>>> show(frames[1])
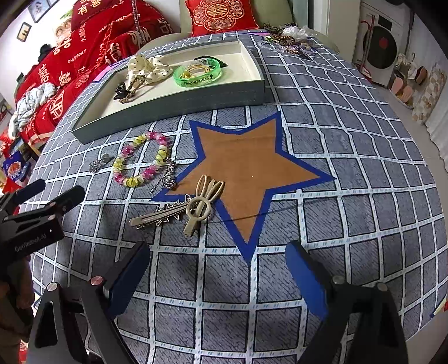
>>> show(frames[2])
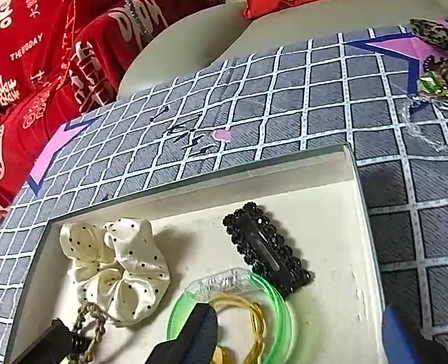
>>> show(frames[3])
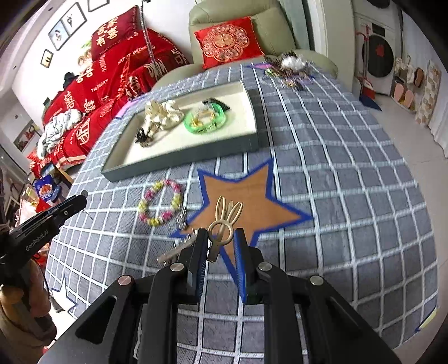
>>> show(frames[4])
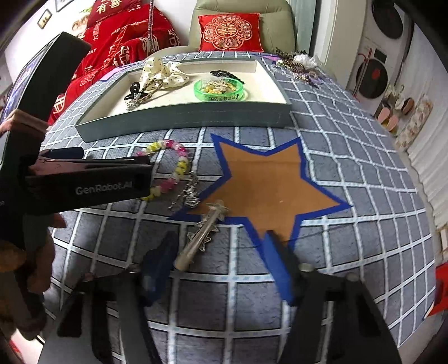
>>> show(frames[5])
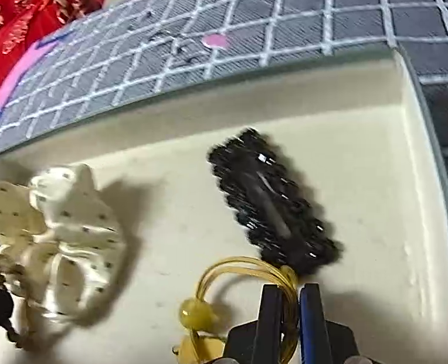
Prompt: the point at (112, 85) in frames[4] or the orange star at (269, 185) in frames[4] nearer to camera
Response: orange star at (269, 185) in frames[4]

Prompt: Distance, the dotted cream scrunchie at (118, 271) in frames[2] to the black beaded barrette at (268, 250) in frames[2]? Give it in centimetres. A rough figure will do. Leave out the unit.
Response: 12

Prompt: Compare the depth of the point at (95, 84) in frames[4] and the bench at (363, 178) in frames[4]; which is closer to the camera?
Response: bench at (363, 178) in frames[4]

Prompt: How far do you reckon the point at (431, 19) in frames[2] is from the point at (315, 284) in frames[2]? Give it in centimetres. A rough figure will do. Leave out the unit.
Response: 62

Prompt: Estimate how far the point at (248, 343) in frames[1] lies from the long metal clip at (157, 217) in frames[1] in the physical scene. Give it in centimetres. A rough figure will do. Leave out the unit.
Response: 13

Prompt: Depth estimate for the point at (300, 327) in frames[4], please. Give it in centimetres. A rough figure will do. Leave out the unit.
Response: 4

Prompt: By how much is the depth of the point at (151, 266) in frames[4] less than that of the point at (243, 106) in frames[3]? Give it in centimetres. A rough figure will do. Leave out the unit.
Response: 24

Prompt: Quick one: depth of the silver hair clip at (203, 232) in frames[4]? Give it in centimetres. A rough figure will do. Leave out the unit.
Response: 12

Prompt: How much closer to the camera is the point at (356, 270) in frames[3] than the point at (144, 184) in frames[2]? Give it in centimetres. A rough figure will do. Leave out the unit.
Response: 23

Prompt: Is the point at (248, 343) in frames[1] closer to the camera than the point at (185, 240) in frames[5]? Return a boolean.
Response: True

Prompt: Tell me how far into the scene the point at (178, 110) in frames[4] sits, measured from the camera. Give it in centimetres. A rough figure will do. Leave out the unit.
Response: 17

